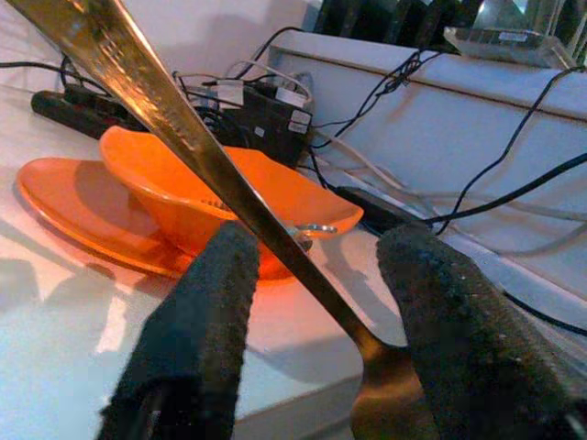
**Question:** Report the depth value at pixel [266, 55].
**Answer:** approx. 73.4 centimeters

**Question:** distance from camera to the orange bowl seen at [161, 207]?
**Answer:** approx. 20.7 centimeters

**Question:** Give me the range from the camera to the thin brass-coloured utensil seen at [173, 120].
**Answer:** approx. 8.8 centimeters

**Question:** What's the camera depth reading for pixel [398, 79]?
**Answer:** approx. 44.8 centimeters

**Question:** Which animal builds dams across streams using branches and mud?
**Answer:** The beaver.

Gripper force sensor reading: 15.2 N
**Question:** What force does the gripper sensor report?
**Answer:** The gripper sensor reports a force of 15.2 N.

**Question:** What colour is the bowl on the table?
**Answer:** Orange.

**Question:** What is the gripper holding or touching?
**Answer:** The gripper is holding a long, thin metal utensil.

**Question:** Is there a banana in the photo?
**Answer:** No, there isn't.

